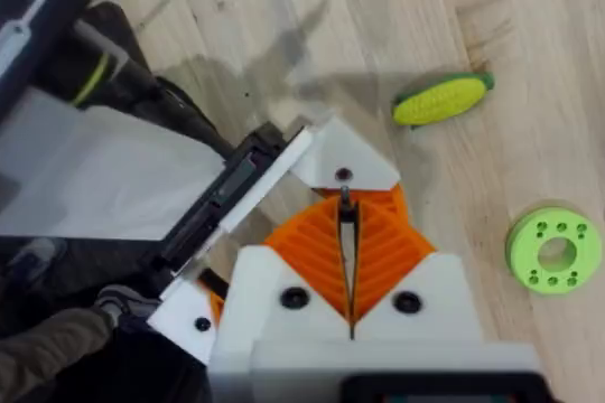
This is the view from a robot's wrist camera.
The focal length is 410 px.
Is the green disc near (554, 246)'s width under 0.2 meters?
Answer:
yes
Which of the green disc near (554, 246) or the screw near (295, 296) is the shorter distance from the camera?
Answer:
the screw
How distant is the green disc near (554, 246) from the screw near (295, 296)?
Answer:
about 0.370 meters
